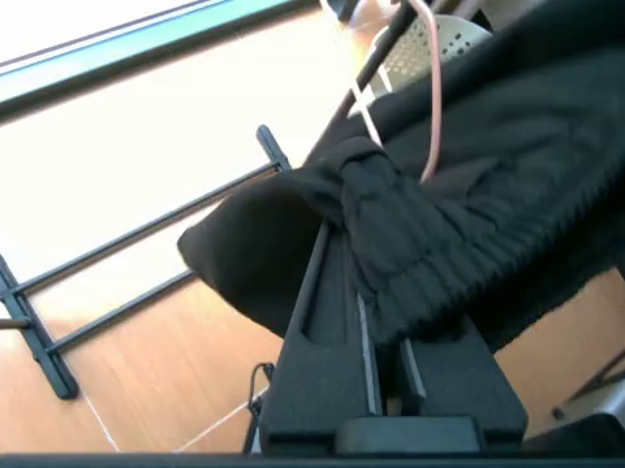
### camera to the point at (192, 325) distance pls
Maybe 116.9 centimeters.

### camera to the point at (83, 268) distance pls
Maybe 114.7 centimeters.

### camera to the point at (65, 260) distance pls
Maybe 114.1 centimeters.

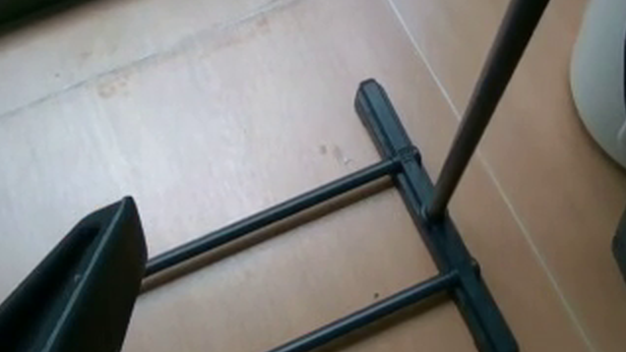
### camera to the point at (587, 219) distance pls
Maybe 84.8 centimeters.

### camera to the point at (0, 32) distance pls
Maybe 98.5 centimeters.

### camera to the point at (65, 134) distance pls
Maybe 91.6 centimeters.

